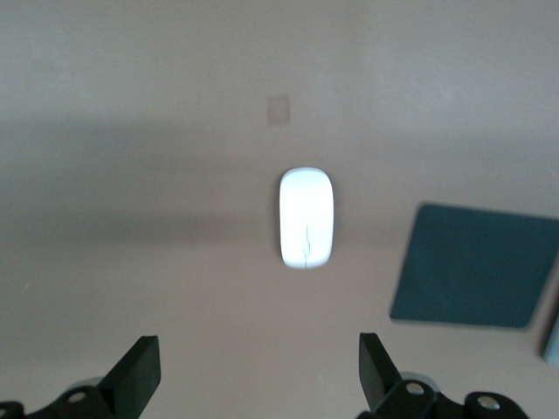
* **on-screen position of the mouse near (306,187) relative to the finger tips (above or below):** Above.
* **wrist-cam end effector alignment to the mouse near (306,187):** Right: 3.5 cm, up: 7.2 cm.
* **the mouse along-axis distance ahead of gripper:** 20.3 cm.
